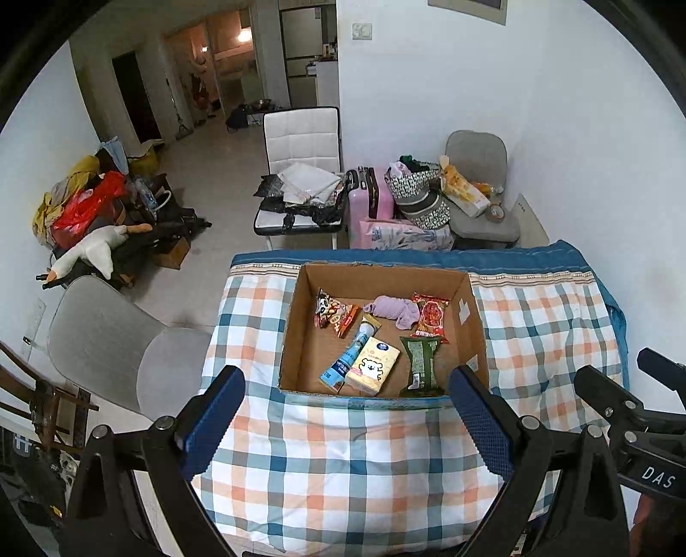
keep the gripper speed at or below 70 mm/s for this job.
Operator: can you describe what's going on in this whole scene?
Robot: two dark gripper arms reach over a surface covered in checked fabric, where an open cardboard box holds a few snack packs and a bit of soft cloth. behind it is a room with white walls, several chairs and piles of clothes and bags. a doorway at the back leads to a lit area.
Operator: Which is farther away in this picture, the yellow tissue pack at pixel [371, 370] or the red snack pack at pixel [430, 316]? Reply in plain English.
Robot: The red snack pack, by depth.
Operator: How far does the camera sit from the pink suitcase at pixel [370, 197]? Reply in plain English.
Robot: It's roughly 119.5 cm from the lens.
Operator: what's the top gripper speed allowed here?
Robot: 70 mm/s
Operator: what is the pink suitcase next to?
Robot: the white chair with dark trim
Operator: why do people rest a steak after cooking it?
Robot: resting helps the meat hold on to its juices when you cut it.
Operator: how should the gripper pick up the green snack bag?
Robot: gently, without crushing it
